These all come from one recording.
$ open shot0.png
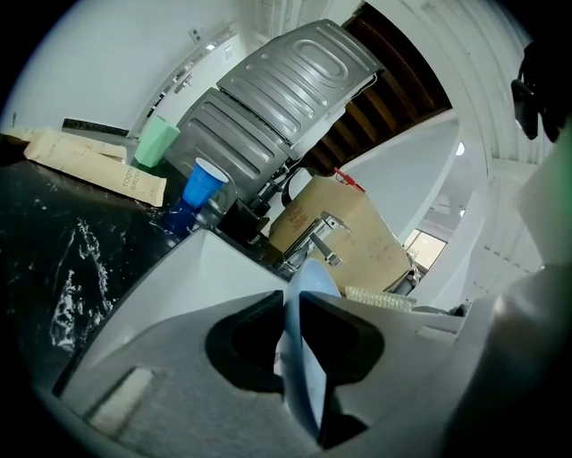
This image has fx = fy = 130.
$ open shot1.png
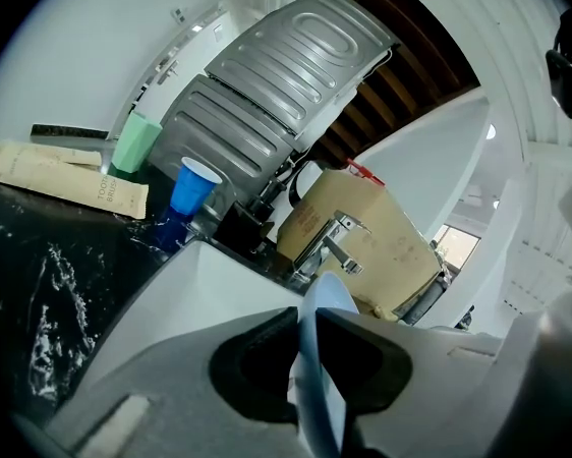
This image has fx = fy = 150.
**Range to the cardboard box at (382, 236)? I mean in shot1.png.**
37.8 cm

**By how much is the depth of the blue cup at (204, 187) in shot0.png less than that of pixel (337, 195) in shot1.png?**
28.4 cm

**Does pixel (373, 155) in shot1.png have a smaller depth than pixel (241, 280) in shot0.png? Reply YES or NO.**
NO

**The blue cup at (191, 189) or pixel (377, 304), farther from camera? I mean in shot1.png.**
pixel (377, 304)

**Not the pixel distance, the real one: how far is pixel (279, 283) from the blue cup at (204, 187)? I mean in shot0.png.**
25.7 cm

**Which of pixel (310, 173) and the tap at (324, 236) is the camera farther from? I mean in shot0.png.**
pixel (310, 173)

